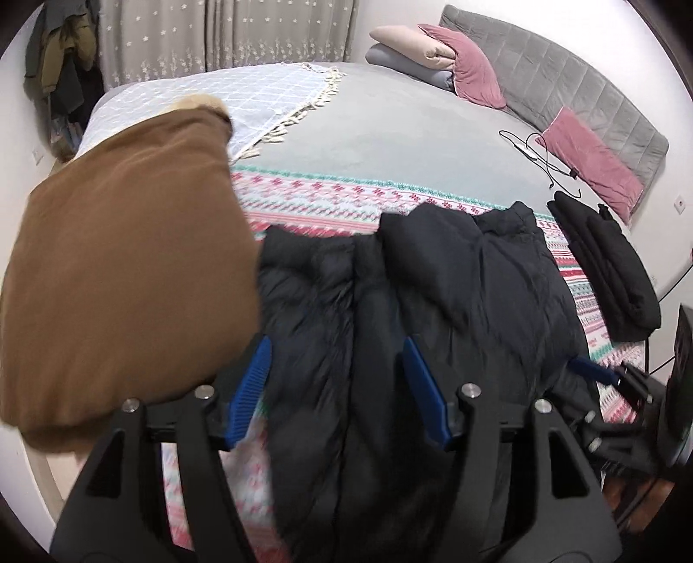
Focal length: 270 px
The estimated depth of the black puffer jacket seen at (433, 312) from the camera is 152 mm.
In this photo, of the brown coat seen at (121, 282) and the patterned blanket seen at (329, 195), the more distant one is the patterned blanket.
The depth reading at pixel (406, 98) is 789 mm.
